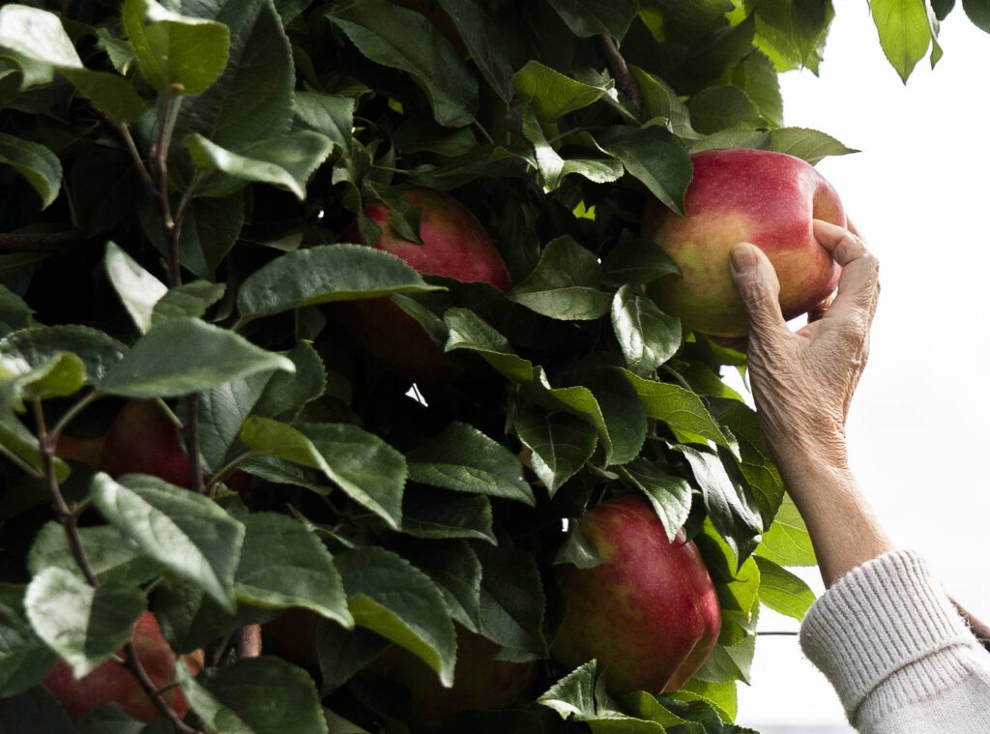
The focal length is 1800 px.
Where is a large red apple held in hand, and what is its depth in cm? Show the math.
Pixel: (734, 219)
Endpoints: (656, 300), (823, 177)
Size in pixels = √((823 - 656)² + (300 - 177)²) = 207 px
Real size ≈ 9.9 cm
Distance from the camera = focal length · real size / size in pixels = 1800 · 9.9 / 207 = 86.1 cm
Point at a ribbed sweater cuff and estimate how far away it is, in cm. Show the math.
Pixel: (882, 628)
Endpoints: (817, 665), (944, 593)
Size in pixels = √((944 - 817)² + (665 - 593)²) = 146 px
Real size ≈ 7.0 cm
Distance from the camera = focal length · real size / size in pixels = 1800 · 7.0 / 146 = 86.3 cm
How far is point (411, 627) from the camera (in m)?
0.634
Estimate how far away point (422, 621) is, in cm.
63.4
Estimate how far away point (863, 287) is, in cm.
90.2
